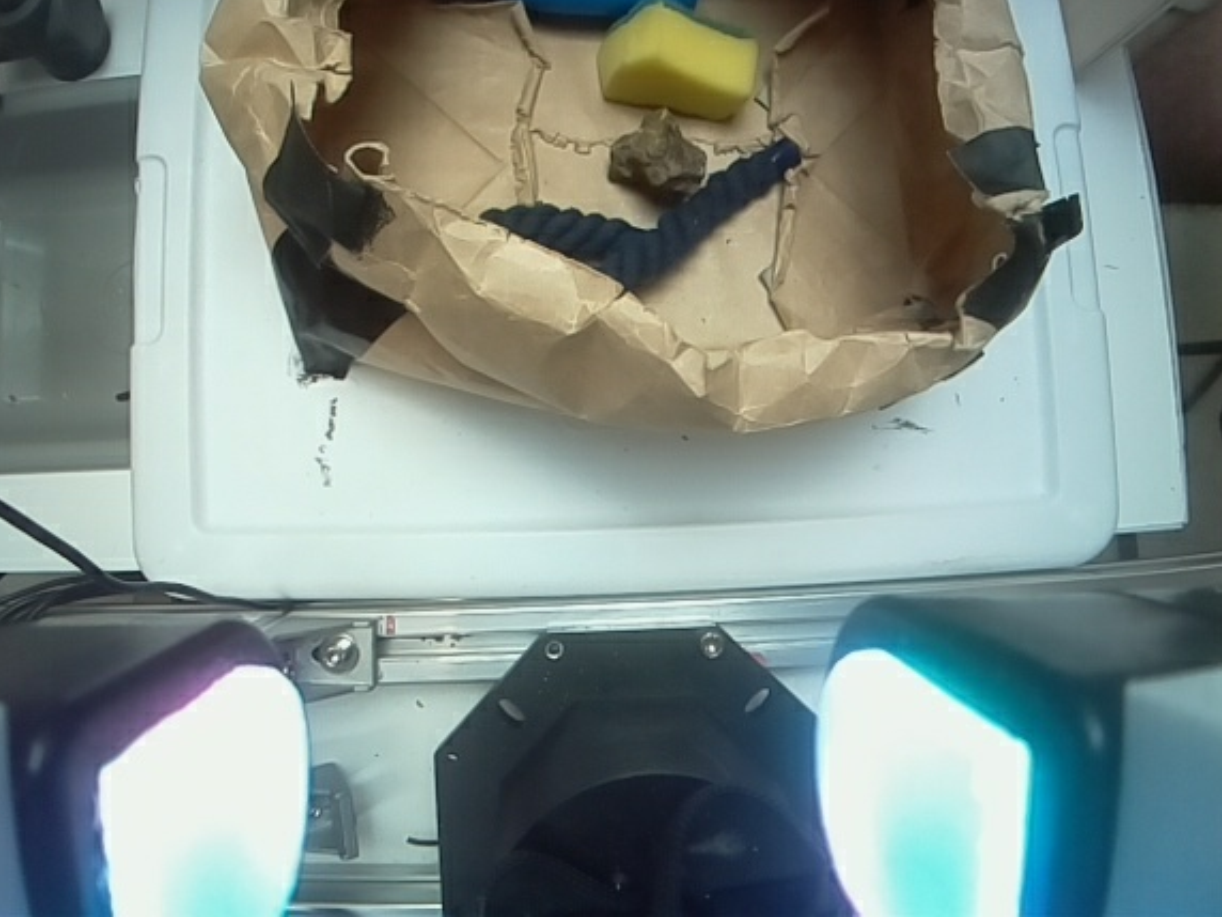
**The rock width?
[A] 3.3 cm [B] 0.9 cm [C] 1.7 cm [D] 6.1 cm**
A

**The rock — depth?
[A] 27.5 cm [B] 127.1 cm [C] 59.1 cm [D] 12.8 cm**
A

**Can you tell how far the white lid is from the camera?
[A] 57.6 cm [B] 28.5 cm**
B

